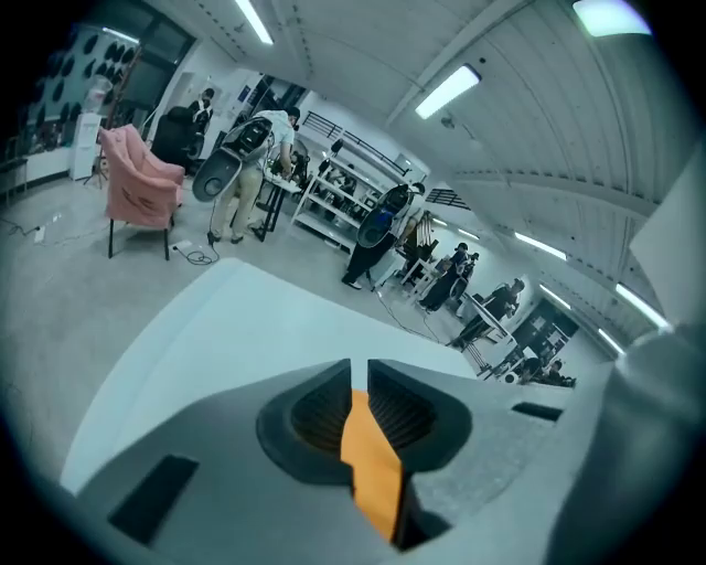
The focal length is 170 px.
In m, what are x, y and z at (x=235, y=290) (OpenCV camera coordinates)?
(-0.202, 0.019, 0.243)

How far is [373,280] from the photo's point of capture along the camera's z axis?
7.844 feet

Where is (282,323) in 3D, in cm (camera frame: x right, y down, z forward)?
(-11.9, 7.3, 25.3)

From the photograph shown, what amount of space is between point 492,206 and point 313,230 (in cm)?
417.5

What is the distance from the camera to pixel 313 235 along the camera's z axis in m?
3.13

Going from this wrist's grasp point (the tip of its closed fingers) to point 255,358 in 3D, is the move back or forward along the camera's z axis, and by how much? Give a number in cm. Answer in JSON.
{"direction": "forward", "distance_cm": 7.2}

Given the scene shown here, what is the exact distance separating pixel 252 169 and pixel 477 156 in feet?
10.93

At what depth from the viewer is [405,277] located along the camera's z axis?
148.58 inches

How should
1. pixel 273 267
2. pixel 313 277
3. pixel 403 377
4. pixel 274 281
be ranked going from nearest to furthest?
pixel 403 377
pixel 274 281
pixel 273 267
pixel 313 277

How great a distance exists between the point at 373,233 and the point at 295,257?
1.04 m

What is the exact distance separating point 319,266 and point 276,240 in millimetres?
714

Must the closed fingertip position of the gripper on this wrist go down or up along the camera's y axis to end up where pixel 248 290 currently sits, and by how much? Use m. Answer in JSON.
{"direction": "up", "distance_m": 0.033}

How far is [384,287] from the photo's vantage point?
3.04 m

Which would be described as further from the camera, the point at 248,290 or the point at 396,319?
the point at 396,319

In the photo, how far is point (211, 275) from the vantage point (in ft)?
0.76

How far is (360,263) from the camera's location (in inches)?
87.73

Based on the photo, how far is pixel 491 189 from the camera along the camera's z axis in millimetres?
2522

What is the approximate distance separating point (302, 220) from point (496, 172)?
3651mm

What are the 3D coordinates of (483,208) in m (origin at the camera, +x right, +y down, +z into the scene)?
(3.262, -1.825, 3.451)

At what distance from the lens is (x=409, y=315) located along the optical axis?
8.762 feet

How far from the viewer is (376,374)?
0.08m

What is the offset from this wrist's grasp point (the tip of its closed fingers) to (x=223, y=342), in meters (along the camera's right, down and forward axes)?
(-0.175, 0.027, 0.060)

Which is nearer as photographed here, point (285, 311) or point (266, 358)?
point (266, 358)

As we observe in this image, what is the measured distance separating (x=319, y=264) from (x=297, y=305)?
2.07 meters

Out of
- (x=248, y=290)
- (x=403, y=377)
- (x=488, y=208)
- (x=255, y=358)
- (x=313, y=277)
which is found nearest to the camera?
(x=403, y=377)

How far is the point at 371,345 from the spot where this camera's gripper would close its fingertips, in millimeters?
240

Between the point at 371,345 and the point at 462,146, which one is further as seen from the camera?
the point at 462,146
